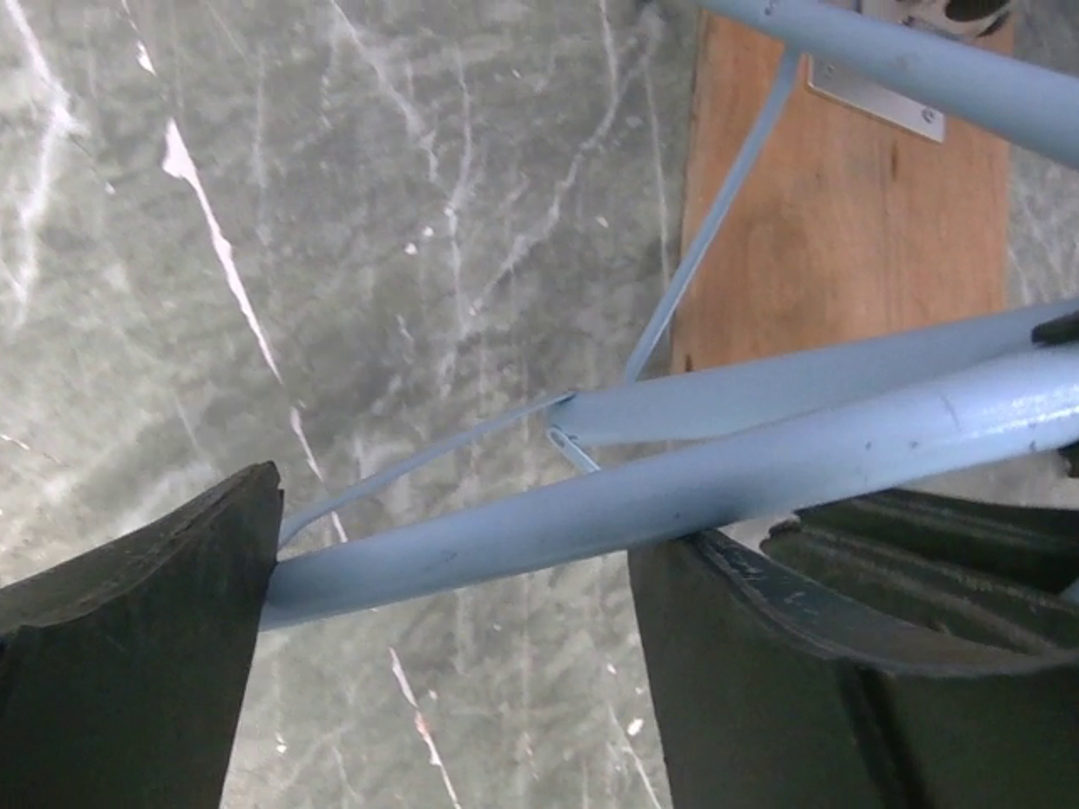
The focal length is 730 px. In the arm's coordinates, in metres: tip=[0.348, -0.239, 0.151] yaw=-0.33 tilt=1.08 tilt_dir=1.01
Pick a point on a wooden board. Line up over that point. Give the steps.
Wooden board: pixel (857, 253)
Spot straight below the gripper: (455, 494)
Offset right in the image ~ 0.266 m
Offset up in the image ~ 0.131 m
Image right, in the arm's axes = (cos(yaw), sin(yaw)) = (cos(-0.33), sin(-0.33)) = (0.946, -0.324)
Image up, in the arm's axes = (-sin(yaw), cos(yaw)) = (0.324, 0.946)
Move = offset right * image right + offset up * image up = 0.266 * (0.946, -0.324) + 0.131 * (0.324, 0.946) = (0.294, 0.038) m
Goal = tip + move = (0.348, -0.239) + (0.294, 0.038) = (0.642, -0.201) m
Distance to move = sqrt(0.294**2 + 0.038**2) = 0.296 m
Lined up already (within 0.02 m)? 0.296 >= 0.02, so no
